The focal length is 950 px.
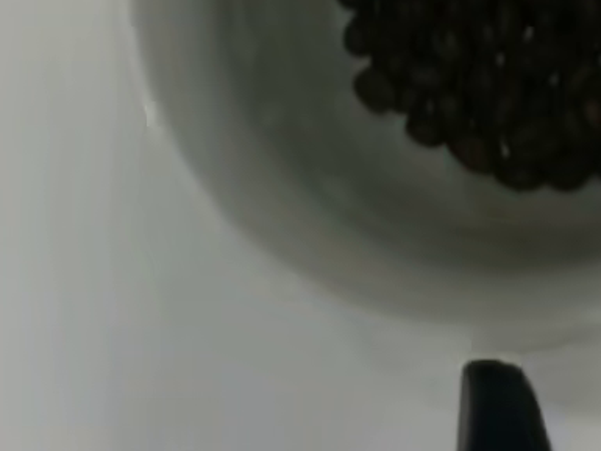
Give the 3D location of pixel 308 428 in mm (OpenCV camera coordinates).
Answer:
(2, 53, 251)

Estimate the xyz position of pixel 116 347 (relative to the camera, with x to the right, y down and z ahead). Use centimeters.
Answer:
(-5.1, 3.4, 27.0)

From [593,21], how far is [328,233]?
0.241 ft

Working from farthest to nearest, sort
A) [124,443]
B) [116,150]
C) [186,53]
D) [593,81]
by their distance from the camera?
[124,443]
[116,150]
[186,53]
[593,81]

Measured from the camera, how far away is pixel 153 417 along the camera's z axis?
27.1 cm

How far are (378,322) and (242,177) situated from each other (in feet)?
0.16

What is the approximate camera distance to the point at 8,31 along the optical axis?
0.836 ft

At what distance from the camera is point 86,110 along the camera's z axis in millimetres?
252

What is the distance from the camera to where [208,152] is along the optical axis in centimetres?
21.9

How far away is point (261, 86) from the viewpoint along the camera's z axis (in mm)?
219

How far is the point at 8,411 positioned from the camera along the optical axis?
0.29 metres

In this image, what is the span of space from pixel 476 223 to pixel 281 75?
0.06 m

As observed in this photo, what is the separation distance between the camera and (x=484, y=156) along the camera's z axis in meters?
0.20

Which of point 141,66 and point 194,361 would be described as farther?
point 194,361

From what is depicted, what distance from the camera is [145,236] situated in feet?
0.84

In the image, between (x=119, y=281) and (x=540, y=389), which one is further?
(x=119, y=281)

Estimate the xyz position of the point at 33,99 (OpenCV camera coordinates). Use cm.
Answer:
(-7.1, -3.4, 25.8)

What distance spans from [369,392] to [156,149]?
82 mm

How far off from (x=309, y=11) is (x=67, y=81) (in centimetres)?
7.3

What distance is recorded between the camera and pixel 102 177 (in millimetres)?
255

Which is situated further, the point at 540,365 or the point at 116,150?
the point at 116,150

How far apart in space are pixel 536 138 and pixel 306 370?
0.09 m

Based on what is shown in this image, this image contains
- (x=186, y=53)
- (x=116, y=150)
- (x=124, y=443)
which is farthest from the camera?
(x=124, y=443)
